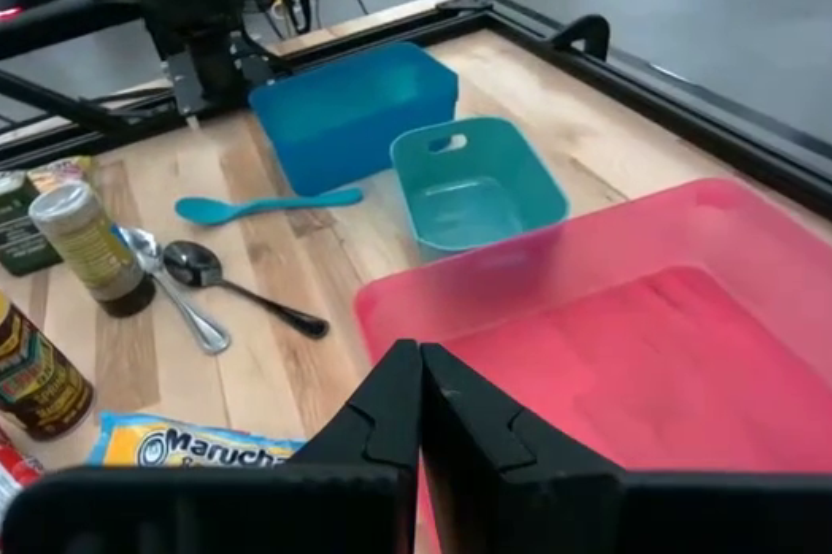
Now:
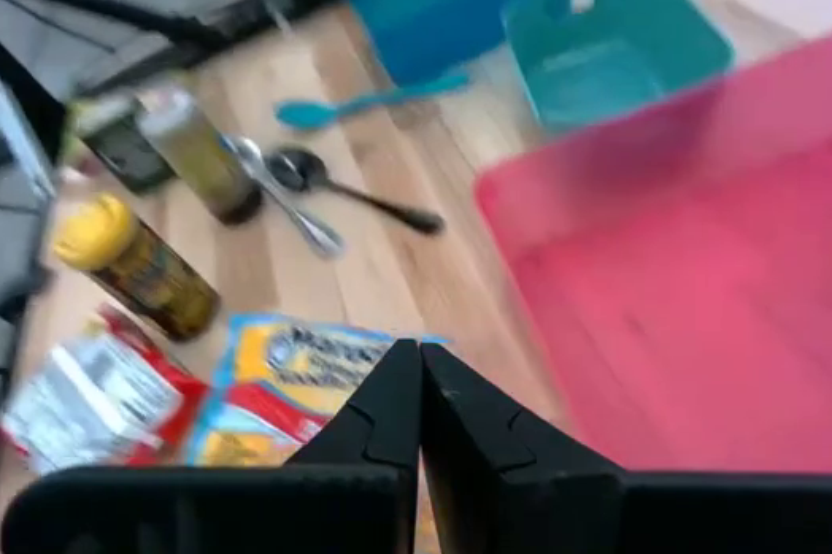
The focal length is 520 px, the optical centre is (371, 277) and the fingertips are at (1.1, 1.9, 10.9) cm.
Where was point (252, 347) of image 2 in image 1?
[123, 446]
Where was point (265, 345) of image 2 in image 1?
[138, 444]
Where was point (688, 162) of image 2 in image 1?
[538, 289]
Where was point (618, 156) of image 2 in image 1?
[483, 278]
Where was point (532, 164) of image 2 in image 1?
[411, 277]
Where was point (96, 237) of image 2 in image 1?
out of view
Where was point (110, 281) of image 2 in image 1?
out of view
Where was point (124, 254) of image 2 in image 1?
out of view
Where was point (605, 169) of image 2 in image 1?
[472, 288]
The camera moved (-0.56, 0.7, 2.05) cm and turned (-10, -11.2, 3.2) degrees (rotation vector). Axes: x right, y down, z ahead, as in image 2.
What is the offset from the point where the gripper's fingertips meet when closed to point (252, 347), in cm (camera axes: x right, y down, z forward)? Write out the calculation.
Same point in image 1: (123, 446)
Lens distortion: small
Corrected for the turn = (123, 446) rotated by (10, 11.2, -3.2) degrees = (252, 352)
Parallax in y = 352 - 347 = 5 px, too small to triangulate
Estimated depth: about 28.5 cm
Right of the camera = (x - centre x) * depth / focal length = (252 - 371) * 28.5 / 520 = -6.5 cm
Down from the camera = (y - centre y) * depth / focal length = (347 - 277) * 28.5 / 520 = 3.8 cm
From the fingertips = (right, down, depth) - fingertips = (-6.5, 3.8, 28.5) - (1.1, 1.9, 10.9) = (-7.6, 1.9, 17.6) cm
If I closed now, would that point be between the fingertips? no
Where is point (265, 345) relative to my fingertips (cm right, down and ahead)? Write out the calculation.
Same point in image 1: (138, 444)
Lens distortion: small
Corrected for the turn = (138, 444) rotated by (10, 11.2, -3.2) degrees = (264, 350)
Parallax in y = 350 - 345 = 5 px, too small to triangulate
Estimated depth: about 28.3 cm
Right of the camera = (x - centre x) * depth / focal length = (265 - 371) * 28.3 / 520 = -5.8 cm
Down from the camera = (y - centre y) * depth / focal length = (345 - 277) * 28.3 / 520 = 3.7 cm
From the fingertips = (right, down, depth) - fingertips = (-5.8, 3.7, 28.3) - (1.1, 1.9, 10.9) = (-6.9, 1.8, 17.4) cm
If I closed now, would that point be between the fingertips? no
